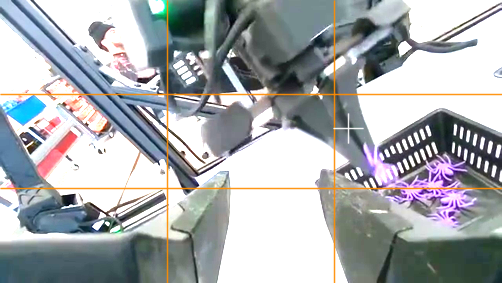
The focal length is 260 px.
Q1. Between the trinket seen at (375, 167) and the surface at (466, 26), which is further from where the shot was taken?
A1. the surface at (466, 26)

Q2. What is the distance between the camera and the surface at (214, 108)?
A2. about 15 inches

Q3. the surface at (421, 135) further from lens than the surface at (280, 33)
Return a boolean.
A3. true

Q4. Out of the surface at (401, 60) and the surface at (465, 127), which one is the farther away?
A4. the surface at (401, 60)

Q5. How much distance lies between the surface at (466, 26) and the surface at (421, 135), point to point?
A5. about 11 inches

